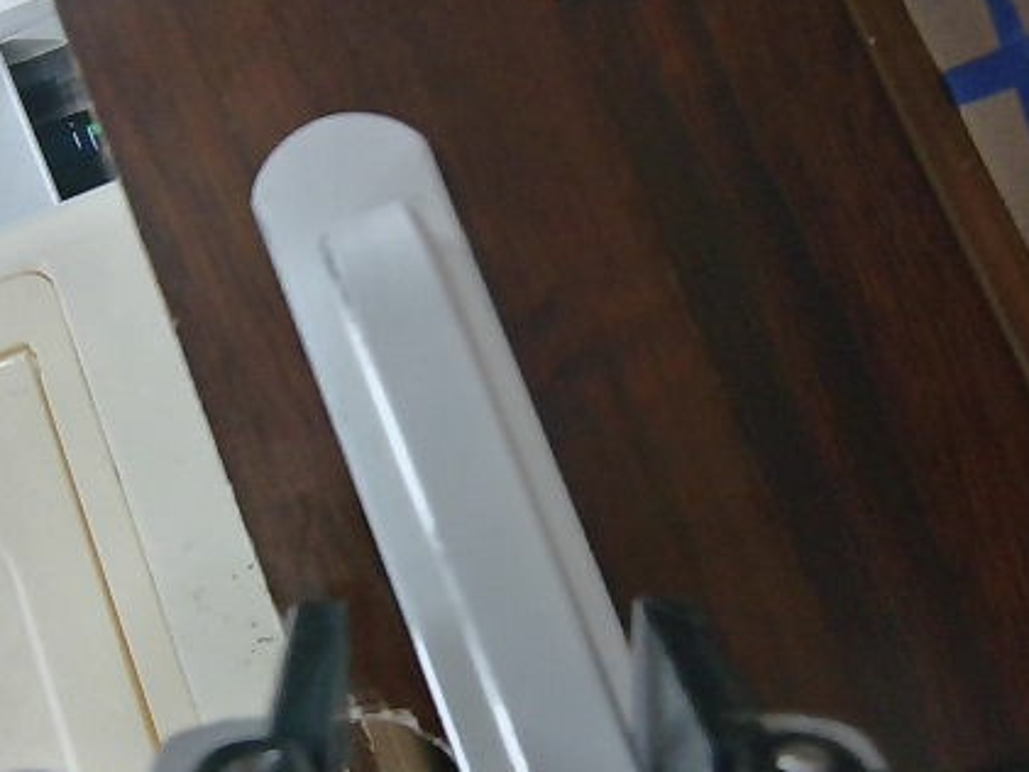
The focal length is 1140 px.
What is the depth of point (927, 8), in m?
0.284
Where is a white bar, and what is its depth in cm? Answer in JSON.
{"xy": [504, 607], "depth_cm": 14.2}
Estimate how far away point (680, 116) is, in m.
0.289
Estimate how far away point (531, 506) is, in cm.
14.6
